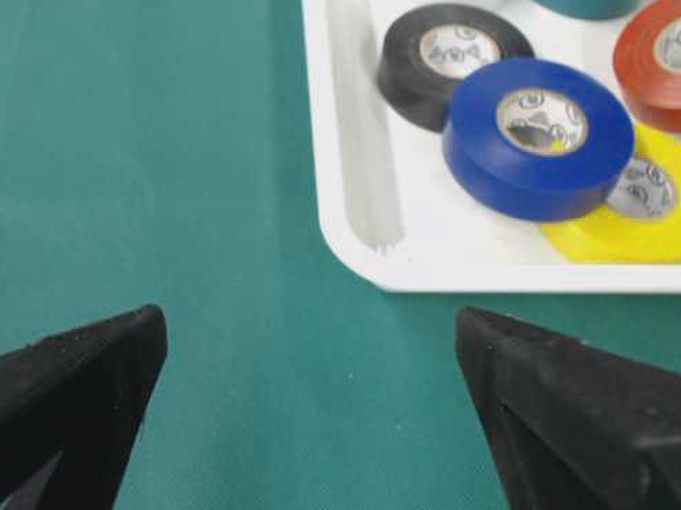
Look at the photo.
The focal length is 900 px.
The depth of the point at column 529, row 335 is 0.130 m.
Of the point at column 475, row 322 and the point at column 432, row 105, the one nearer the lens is the point at column 475, row 322.
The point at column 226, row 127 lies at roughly 0.400 m from the camera.
